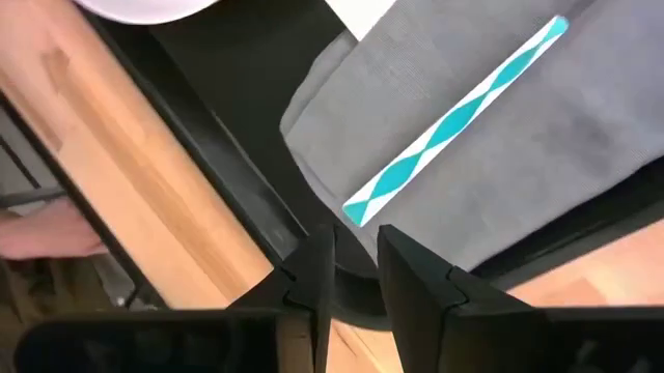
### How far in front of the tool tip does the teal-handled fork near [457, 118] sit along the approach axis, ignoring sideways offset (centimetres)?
Looking down the gripper's axis, the fingertips are behind the teal-handled fork near [457, 118] by 5.5 cm.

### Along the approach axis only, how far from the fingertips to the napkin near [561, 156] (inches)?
Measured along the approach axis, the fingertips are short of the napkin near [561, 156] by 1.6 in.

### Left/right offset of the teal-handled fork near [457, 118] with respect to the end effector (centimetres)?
I need to move sideways to line up with the teal-handled fork near [457, 118], and the move is 4.5 cm right.

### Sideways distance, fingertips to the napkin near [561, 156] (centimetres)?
Taken left-right from the claw, the napkin near [561, 156] is located 8.6 cm right.

